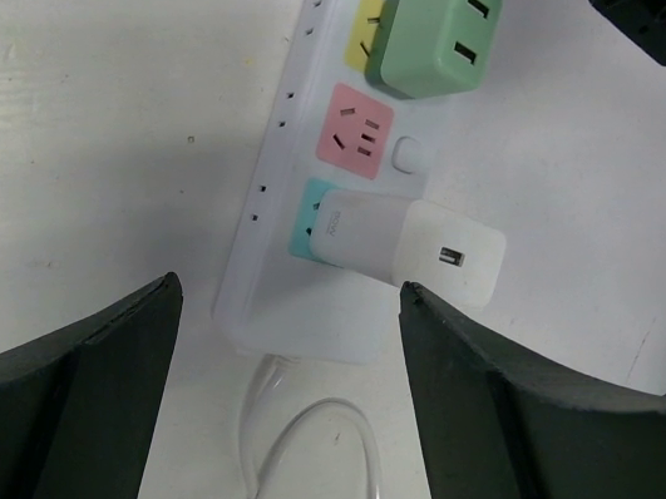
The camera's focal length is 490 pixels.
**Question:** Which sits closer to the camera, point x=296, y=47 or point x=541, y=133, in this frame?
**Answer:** point x=296, y=47

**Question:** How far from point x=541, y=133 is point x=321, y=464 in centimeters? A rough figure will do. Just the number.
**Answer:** 25

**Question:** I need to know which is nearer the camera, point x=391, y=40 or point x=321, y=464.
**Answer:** point x=391, y=40

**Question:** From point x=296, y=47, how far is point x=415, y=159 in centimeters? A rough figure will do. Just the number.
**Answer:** 7

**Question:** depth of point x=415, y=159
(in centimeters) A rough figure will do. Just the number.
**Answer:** 23

